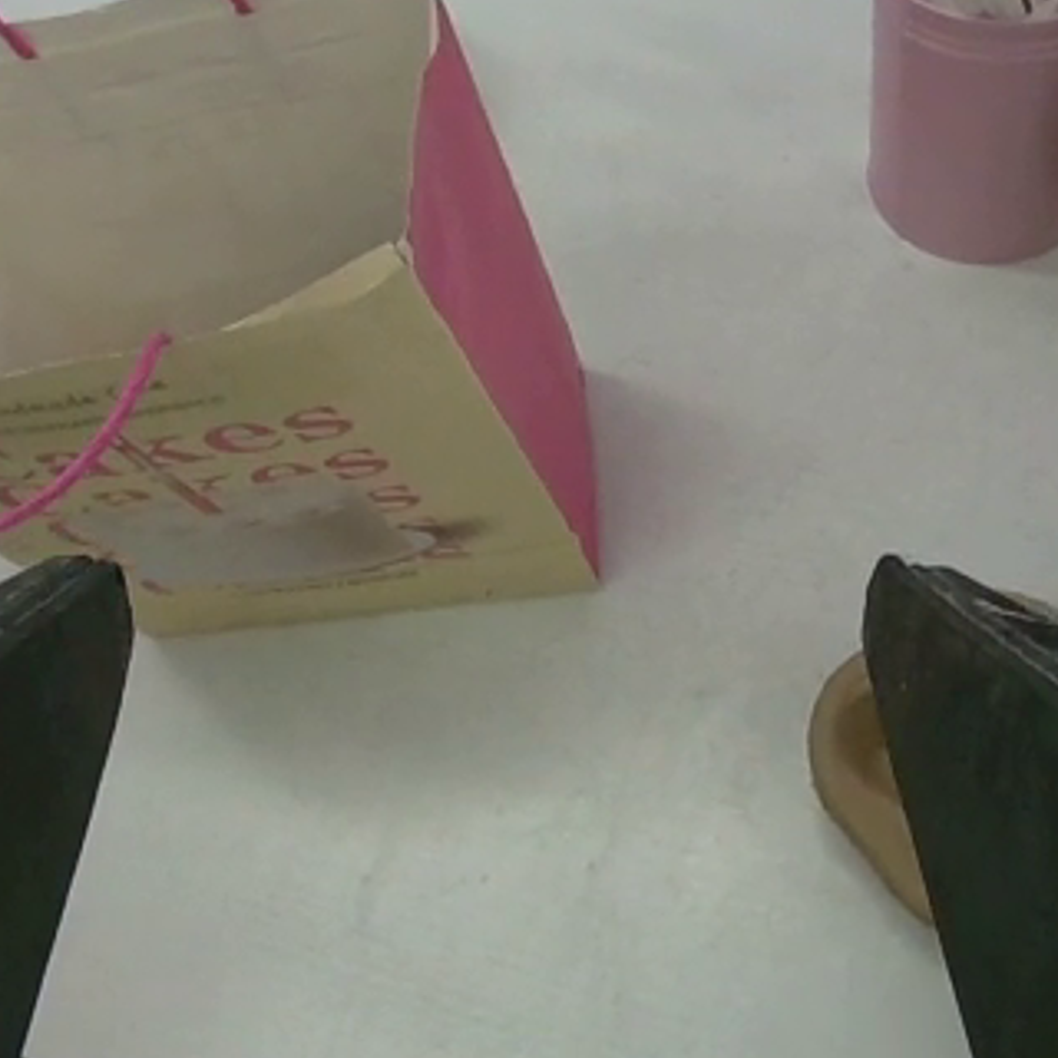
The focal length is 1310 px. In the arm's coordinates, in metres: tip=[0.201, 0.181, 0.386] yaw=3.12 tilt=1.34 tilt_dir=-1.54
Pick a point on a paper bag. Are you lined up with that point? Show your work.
Paper bag: at (163, 282)
Where the gripper would land if lowered straight down: (728, 868)
Error right in the picture ~ -0.199 m
Error up in the picture ~ 0.214 m
Picture right, in the arm's axes = (cos(yaw), sin(yaw)) = (cos(3.12), sin(3.12)) = (-1.000, 0.022)
Picture up, in the arm's axes = (-sin(yaw), cos(yaw)) = (-0.022, -1.000)
Move = error right * picture right + error up * picture up = -0.199 * (-1.000, 0.022) + 0.214 * (-0.022, -1.000) = (0.194, -0.218) m
Target = tip + move = (0.201, 0.181) + (0.194, -0.218) = (0.395, -0.037) m
Length of the move = sqrt(0.194**2 + (-0.218)**2) = 0.292 m
Lined up (within 0.02 m)? 0.292 >= 0.02, so no
